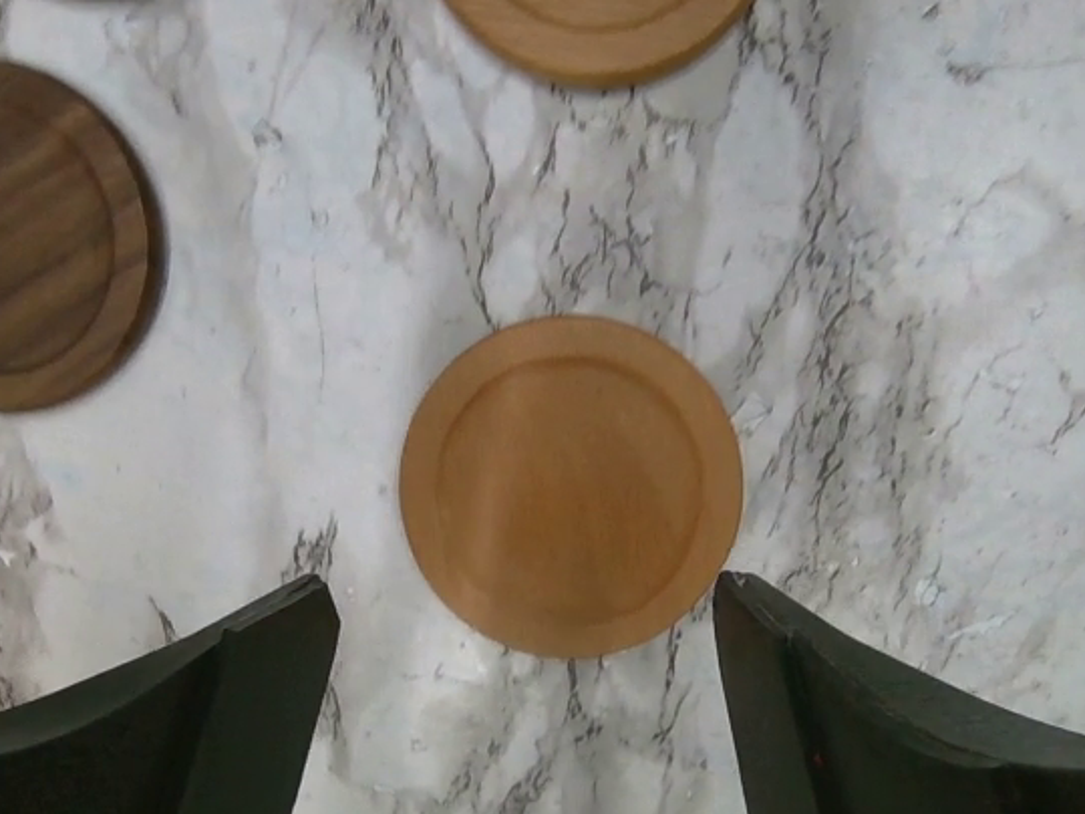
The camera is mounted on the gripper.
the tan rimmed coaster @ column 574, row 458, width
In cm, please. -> About 9.0 cm, judging by the image.
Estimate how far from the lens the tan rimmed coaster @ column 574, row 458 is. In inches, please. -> 8.2 in or so.
